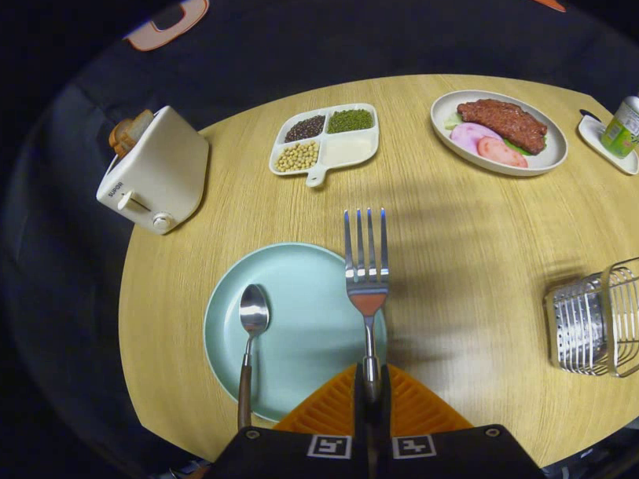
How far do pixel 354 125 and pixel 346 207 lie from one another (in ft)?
0.54

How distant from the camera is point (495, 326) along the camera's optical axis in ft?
0.65

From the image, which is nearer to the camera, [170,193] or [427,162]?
[427,162]

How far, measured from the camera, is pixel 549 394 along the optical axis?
0.13 meters

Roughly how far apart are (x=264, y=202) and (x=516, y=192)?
34.1cm

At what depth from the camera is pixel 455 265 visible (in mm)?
240

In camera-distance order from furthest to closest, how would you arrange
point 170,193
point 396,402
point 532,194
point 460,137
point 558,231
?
point 170,193
point 460,137
point 532,194
point 558,231
point 396,402

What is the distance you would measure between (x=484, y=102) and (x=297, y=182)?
0.33 m

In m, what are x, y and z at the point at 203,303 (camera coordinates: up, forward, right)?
(-0.096, 0.328, -0.167)

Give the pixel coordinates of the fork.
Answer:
(365, 274)

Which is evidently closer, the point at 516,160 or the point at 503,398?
the point at 503,398

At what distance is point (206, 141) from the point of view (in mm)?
495

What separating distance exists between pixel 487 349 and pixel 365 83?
0.57m

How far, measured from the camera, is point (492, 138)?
0.26 metres

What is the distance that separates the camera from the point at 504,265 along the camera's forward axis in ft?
0.72

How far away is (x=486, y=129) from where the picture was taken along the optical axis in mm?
278

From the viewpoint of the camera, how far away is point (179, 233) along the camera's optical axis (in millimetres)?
414

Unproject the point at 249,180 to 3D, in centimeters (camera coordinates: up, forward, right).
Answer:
(11.2, 40.7, -11.8)
